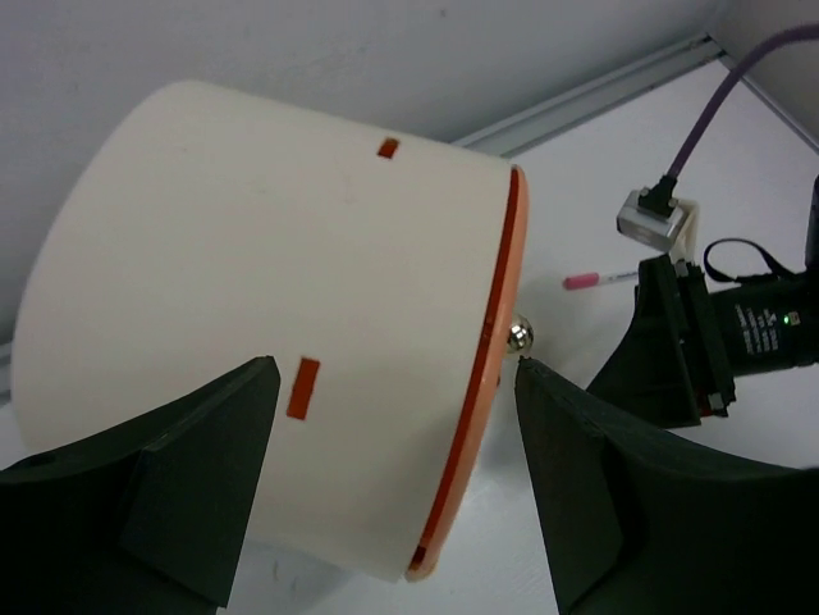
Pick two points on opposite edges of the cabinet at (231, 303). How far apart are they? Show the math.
Actual size: about 18.1 cm
Edge pixels: (42, 246), (496, 385)
Apparent size = sqrt((496 - 42)^2 + (385 - 246)^2) = 475 px
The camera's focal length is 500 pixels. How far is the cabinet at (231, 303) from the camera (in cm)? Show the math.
Distance = focal length * actual size / apparent size = 500 * 18.1 / 475 = 19.1 cm
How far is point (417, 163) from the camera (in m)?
0.215
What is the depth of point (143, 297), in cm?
18.2
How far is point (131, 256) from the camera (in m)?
0.184
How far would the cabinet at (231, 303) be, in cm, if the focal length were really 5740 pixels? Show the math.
Distance = focal length * actual size / apparent size = 5740 * 18.1 / 475 = 218.7 cm
